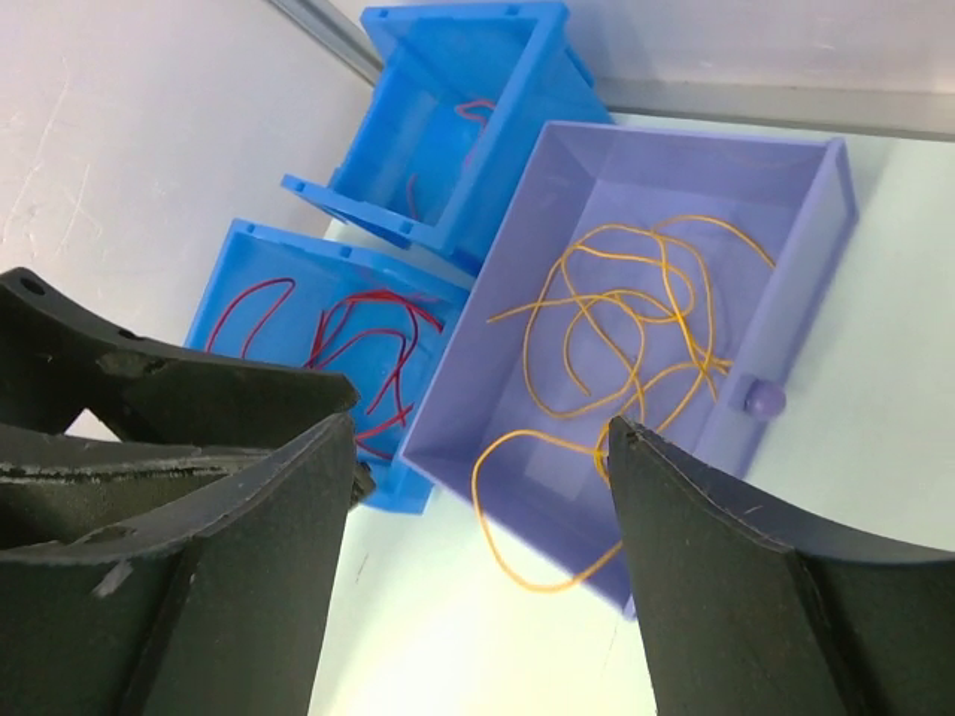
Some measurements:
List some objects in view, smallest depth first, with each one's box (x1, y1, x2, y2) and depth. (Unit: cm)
- purple plastic bin: [400, 122, 858, 573]; 30.4 cm
- yellow string: [472, 215, 774, 594]; 35.8 cm
- blue plastic bin: [284, 3, 612, 274]; 48.4 cm
- blue plastic bin: [187, 219, 467, 513]; 52.7 cm
- red string: [206, 277, 443, 459]; 54.3 cm

